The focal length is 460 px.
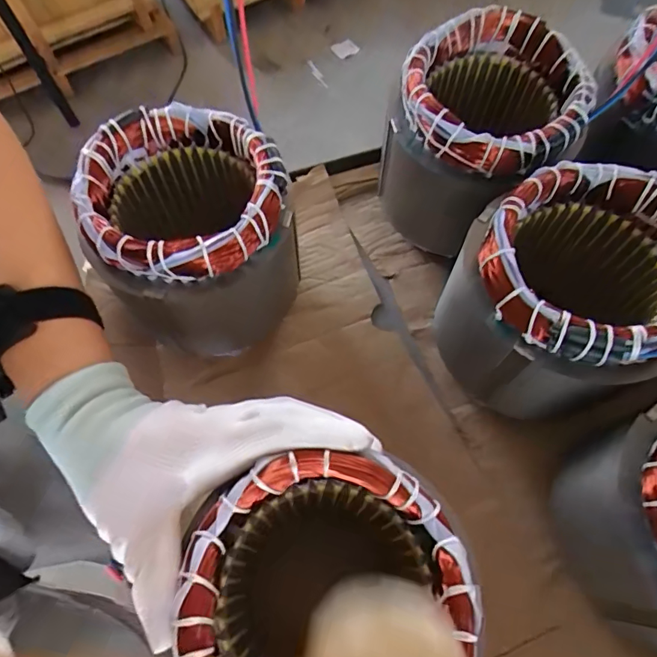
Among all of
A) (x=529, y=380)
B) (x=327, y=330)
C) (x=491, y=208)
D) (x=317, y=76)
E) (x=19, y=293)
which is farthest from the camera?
(x=317, y=76)

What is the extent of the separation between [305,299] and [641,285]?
0.916 ft

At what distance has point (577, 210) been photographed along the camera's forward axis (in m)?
0.339

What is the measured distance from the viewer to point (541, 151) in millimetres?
331

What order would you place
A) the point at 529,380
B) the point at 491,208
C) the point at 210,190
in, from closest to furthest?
the point at 529,380 < the point at 491,208 < the point at 210,190

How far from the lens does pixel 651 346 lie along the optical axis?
0.259m

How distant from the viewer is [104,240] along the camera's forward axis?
294mm

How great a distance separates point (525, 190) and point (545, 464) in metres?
0.221

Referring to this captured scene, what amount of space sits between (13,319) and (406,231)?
0.342m

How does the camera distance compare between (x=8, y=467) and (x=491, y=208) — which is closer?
(x=491, y=208)

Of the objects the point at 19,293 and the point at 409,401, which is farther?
the point at 409,401

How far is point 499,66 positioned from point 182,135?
0.886 ft

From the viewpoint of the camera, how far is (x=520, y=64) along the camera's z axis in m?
0.391

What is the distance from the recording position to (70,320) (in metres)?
0.281

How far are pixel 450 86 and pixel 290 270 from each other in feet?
0.738

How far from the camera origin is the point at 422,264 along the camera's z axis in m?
0.474

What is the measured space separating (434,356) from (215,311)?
20.7 cm

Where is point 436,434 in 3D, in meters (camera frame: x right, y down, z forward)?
(0.095, 0.094, 0.408)

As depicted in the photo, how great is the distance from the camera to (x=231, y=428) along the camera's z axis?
24.4 cm

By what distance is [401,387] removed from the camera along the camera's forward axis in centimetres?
42.6

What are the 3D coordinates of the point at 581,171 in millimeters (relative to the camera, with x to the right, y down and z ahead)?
(173, -108, 319)

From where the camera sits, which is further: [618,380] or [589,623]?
[589,623]

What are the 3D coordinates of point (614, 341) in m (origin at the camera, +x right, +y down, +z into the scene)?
(0.159, 0.007, 0.259)
